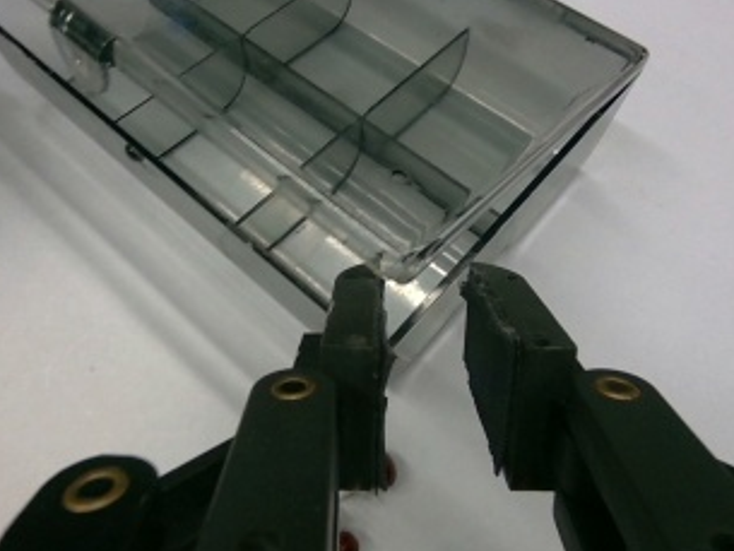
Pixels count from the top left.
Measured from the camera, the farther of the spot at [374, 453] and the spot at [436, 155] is the spot at [436, 155].
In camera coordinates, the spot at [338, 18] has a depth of 0.222 m.
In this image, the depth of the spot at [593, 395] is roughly 0.069 m.
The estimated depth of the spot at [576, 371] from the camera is 0.074 m.
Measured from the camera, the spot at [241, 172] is 0.193 m away.
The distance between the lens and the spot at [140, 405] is 0.156 m.
